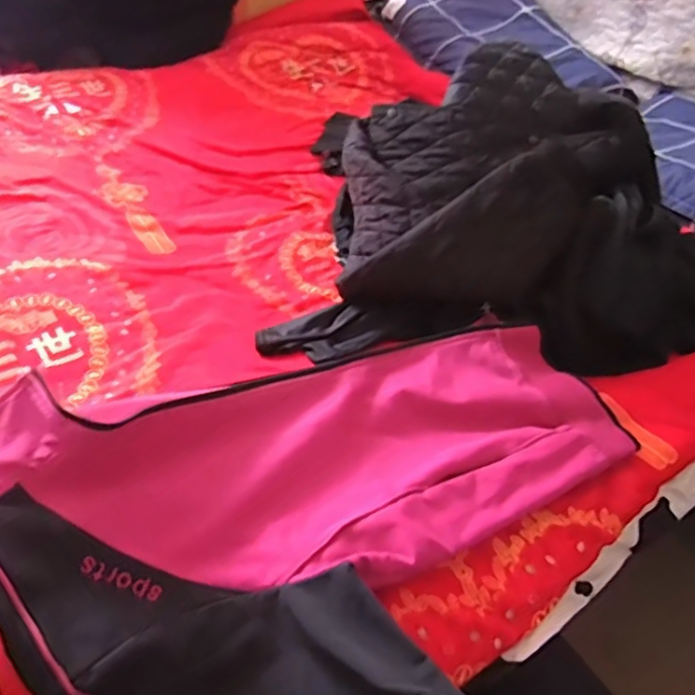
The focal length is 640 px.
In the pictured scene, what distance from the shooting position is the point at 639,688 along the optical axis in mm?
1042

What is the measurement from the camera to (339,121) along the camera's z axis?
1.310 m

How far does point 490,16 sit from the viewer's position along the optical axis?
1485 millimetres

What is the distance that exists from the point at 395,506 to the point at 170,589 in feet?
0.644

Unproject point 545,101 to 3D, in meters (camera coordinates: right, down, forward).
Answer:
(0.274, -0.341, 0.881)

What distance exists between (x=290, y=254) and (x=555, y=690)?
68.2 cm

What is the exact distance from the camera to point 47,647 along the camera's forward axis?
43.8cm

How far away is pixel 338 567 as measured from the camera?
49.3cm

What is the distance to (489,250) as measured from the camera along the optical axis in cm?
75.4

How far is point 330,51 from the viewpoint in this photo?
148.3 cm

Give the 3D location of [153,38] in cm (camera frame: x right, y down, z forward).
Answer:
(-40.4, -64.4, 134.1)

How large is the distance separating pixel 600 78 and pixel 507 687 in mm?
1271

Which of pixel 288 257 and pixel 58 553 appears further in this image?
pixel 288 257

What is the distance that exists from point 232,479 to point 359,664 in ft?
0.645

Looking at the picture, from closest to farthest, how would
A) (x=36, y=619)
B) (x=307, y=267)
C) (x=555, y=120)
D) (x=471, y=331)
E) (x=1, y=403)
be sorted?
1. (x=36, y=619)
2. (x=1, y=403)
3. (x=471, y=331)
4. (x=555, y=120)
5. (x=307, y=267)

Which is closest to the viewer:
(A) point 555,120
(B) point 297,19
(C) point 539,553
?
(C) point 539,553

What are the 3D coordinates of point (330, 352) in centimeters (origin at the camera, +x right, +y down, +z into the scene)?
(-2.0, 0.6, 76.8)

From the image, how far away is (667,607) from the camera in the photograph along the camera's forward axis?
1.064 meters

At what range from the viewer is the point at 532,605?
57.7 cm

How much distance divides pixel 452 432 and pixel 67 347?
480 mm

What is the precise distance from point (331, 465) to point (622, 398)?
0.358 metres

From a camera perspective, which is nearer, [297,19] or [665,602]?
[665,602]

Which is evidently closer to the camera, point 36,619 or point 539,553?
point 36,619
